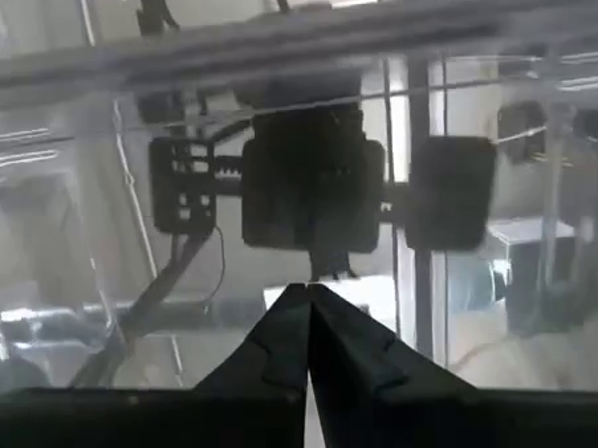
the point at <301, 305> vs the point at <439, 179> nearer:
the point at <301, 305>
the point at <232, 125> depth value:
130 millimeters
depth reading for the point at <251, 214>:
137 millimeters
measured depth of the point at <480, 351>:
150 millimeters
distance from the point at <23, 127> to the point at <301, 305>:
110 millimeters
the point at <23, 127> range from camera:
131 millimeters
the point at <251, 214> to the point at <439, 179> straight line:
59 millimeters
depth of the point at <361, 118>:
128 millimeters
